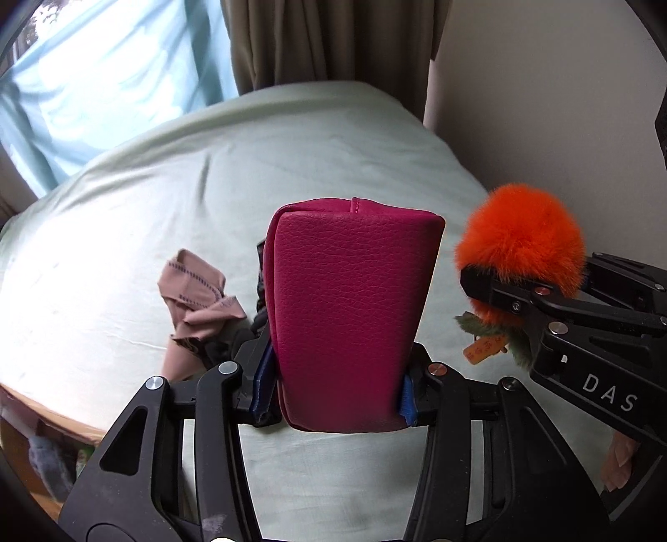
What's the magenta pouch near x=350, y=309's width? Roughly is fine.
Looks like 2 inches.
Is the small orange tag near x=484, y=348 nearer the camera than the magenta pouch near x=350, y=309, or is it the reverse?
That would be the magenta pouch.
